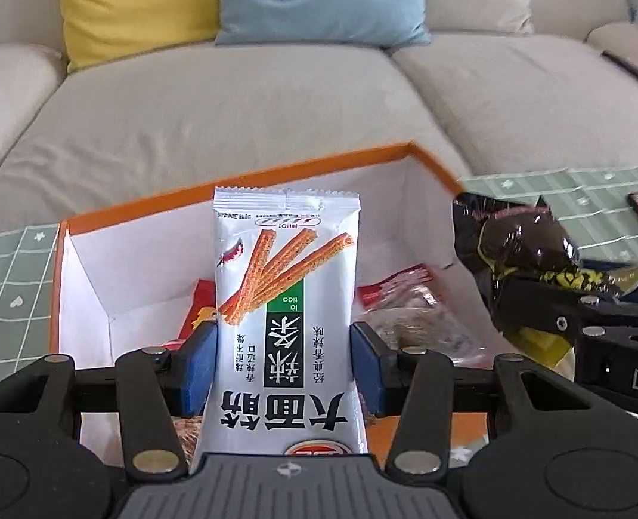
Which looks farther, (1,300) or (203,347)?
(1,300)

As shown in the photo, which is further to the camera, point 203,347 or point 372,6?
point 372,6

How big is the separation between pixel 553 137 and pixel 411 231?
36.6cm

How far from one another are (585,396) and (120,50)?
98.0 cm

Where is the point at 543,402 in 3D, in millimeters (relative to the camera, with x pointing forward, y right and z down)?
(84, 49, 31)

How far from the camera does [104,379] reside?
0.09 m

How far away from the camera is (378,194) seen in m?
0.38

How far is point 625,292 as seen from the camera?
0.13 m

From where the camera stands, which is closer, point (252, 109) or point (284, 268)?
point (284, 268)

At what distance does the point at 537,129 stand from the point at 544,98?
0.12 meters

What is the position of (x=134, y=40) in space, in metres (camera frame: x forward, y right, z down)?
(0.796, -0.384, -0.457)

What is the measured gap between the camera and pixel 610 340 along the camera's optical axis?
0.326 ft

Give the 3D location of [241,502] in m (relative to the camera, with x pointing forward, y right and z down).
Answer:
(0.055, -0.010, 0.034)

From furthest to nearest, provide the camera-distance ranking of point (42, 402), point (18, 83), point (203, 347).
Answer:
point (18, 83) → point (203, 347) → point (42, 402)

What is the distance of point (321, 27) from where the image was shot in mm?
787

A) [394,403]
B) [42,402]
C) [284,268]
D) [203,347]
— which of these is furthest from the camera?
[284,268]

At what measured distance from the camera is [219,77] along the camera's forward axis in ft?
2.27

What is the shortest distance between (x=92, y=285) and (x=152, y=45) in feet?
2.27

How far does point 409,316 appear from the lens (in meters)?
0.31

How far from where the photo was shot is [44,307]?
364 millimetres

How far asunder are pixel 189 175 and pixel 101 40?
0.54 metres

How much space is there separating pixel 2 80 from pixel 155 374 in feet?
2.99

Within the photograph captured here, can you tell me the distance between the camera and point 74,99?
67.1cm
